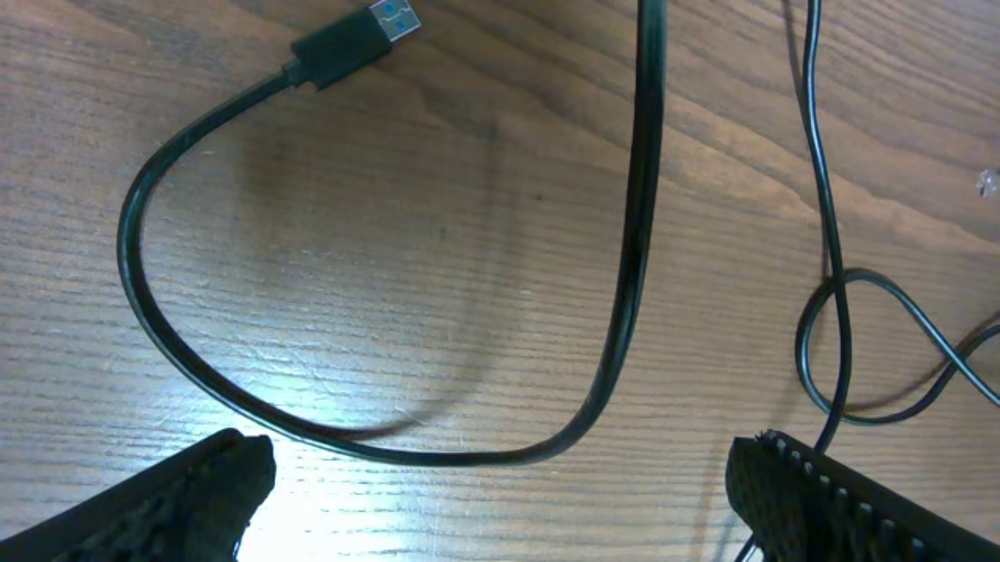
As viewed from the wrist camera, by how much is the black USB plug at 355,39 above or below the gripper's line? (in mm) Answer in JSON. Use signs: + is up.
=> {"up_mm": 71}
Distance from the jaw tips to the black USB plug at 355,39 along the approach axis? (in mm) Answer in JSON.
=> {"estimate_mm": 105}
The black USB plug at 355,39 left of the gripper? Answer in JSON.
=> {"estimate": true}
